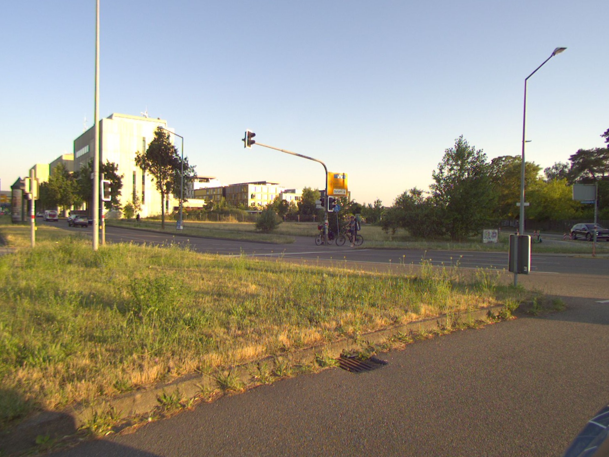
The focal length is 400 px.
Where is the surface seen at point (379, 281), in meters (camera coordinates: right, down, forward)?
(1.46, 0.99, 8.08)

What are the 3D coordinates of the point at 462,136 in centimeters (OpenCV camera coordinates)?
(1194, -672, 3149)

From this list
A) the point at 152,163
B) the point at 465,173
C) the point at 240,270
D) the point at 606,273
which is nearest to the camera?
the point at 240,270

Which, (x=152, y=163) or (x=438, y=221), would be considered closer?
(x=438, y=221)

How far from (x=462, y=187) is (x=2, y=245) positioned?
1145 inches

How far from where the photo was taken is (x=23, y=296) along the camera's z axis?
5.99m

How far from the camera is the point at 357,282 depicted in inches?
315

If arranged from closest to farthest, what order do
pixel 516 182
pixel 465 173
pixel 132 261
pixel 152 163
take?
pixel 132 261 → pixel 465 173 → pixel 152 163 → pixel 516 182

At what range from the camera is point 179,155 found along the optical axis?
44.0 metres

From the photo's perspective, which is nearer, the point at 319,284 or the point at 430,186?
the point at 319,284

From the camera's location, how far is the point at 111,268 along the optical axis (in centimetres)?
941

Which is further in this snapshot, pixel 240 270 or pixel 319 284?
pixel 240 270

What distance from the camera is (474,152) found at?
3200cm

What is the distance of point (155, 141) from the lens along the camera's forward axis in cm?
4409

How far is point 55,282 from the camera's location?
7.17 m

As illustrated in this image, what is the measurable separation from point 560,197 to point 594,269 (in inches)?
2492

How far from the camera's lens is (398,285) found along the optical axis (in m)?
8.17

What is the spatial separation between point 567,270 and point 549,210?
212 ft

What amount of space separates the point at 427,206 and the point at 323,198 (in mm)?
9461

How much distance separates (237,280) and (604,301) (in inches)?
280

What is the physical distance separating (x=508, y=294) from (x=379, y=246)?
16496 mm

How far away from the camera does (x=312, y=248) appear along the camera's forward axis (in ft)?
74.3

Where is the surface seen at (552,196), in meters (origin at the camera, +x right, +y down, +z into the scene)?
(40.35, -5.09, 68.87)
